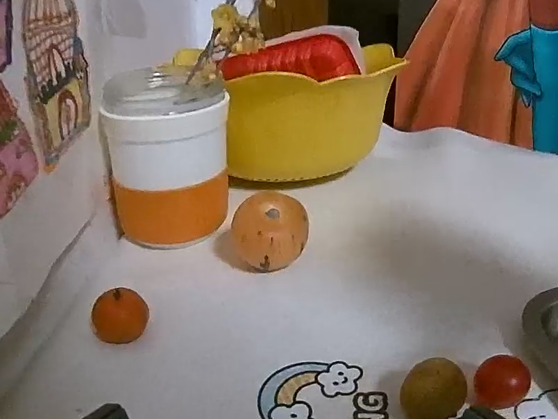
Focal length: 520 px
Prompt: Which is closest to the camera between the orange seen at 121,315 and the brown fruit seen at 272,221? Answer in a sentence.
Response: Of the orange seen at 121,315 and the brown fruit seen at 272,221, the one in front from the camera's view is the orange.

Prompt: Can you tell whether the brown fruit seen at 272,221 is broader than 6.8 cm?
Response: no

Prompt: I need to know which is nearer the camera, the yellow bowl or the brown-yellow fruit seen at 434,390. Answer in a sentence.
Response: Between the yellow bowl and the brown-yellow fruit seen at 434,390, the one that comes first in depth is the brown-yellow fruit.

